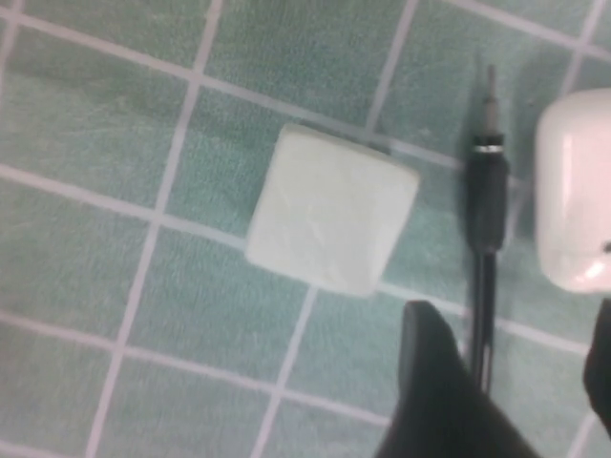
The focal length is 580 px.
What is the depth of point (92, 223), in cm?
21.8
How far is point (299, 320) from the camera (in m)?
0.225
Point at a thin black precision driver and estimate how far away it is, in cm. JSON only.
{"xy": [487, 167], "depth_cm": 20.7}
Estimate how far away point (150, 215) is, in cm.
21.9
